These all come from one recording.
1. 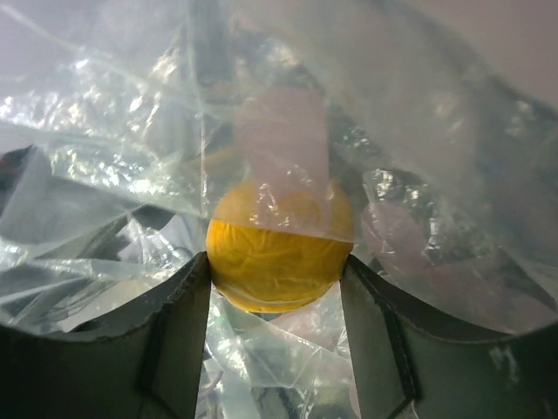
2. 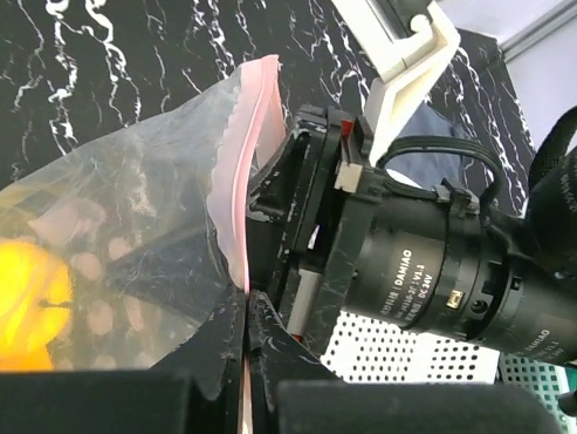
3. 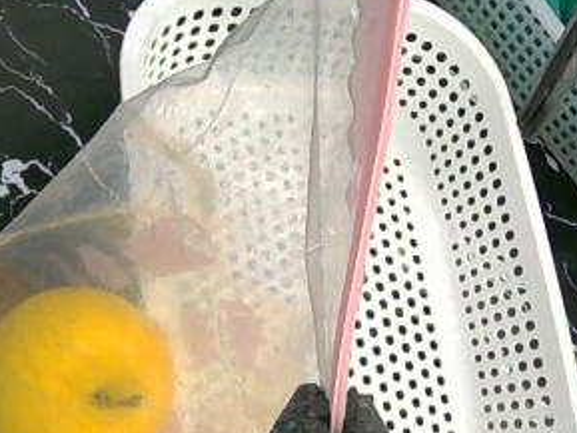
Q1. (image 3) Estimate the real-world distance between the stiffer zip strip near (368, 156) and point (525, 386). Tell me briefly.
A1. Approximately 367 millimetres.

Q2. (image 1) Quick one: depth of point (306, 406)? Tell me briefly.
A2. Estimated at 314 millimetres.

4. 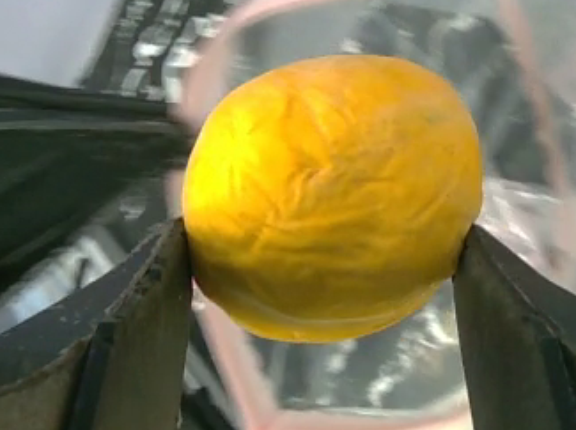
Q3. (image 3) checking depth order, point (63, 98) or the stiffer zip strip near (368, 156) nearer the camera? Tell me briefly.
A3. The nearer one is the stiffer zip strip near (368, 156).

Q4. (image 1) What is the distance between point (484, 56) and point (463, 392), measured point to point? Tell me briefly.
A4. Close to 94 millimetres.

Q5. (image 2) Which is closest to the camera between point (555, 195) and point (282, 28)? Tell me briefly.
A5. The closer one is point (555, 195).

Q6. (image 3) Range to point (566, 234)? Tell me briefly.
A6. Roughly 586 millimetres from the viewpoint.

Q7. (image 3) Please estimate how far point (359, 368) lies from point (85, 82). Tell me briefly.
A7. ~242 millimetres

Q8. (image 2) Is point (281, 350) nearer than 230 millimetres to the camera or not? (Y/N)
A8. Y

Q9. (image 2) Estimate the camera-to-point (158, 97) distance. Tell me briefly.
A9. It's about 486 millimetres away.

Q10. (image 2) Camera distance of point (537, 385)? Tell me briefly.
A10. 538 millimetres or so.

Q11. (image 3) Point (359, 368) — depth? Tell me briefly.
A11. Maybe 477 millimetres.

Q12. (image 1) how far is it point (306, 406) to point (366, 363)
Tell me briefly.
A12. Roughly 253 millimetres.

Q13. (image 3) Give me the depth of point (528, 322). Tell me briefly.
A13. The depth is 460 millimetres.

